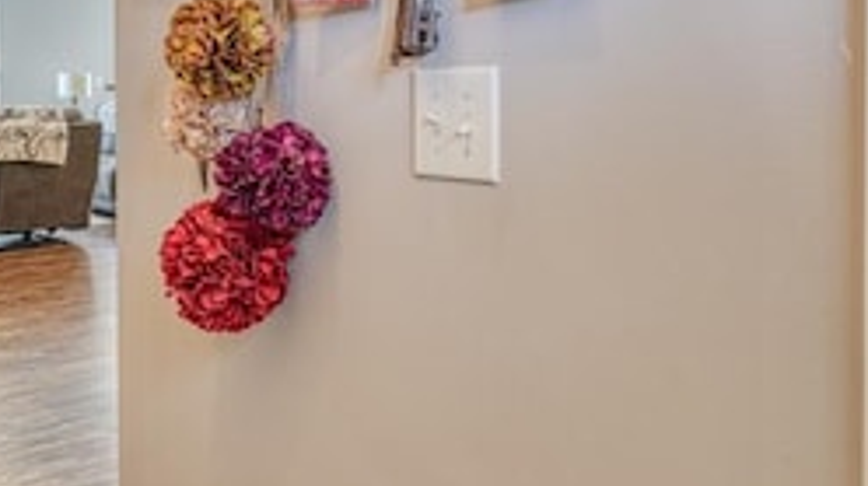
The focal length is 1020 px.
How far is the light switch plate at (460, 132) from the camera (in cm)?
108.4
